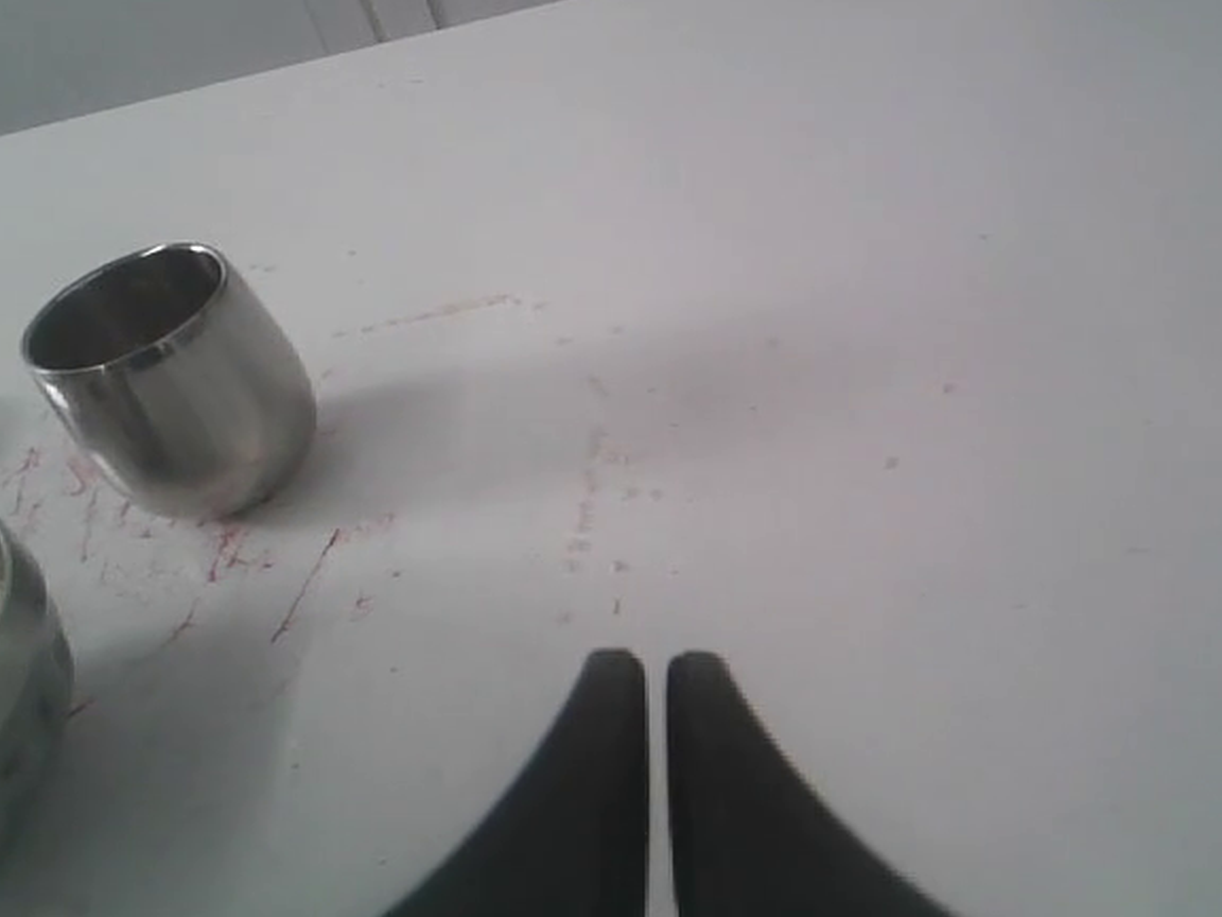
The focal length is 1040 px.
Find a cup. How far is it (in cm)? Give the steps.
Pixel: (170, 381)
Edges: (96, 270), (260, 500)
Span in pixels = √((260 − 96)² + (500 − 270)²) = 282 px
True span ≈ 9.7 cm
Distance = focal length × true span / span in pixels = 1040 × 9.7 / 282 = 35.8 cm
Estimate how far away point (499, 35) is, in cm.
66.8
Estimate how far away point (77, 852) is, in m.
0.292
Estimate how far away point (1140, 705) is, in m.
0.262
